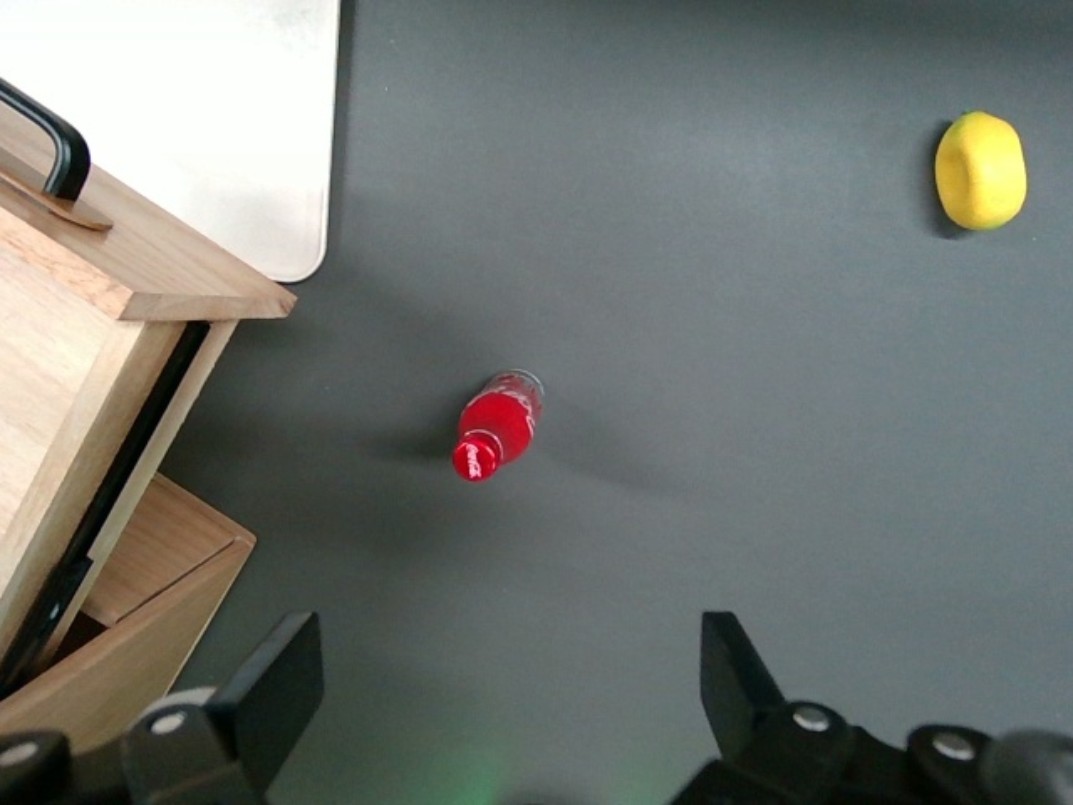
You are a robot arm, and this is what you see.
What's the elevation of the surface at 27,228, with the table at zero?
31.0 centimeters
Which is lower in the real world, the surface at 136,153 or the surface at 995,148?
the surface at 136,153
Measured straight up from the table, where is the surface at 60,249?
30.9 centimeters
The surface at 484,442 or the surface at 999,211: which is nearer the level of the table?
the surface at 999,211
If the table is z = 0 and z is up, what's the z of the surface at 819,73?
0.0 centimeters
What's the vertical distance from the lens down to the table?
55.8 centimeters
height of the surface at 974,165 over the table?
4.5 centimeters
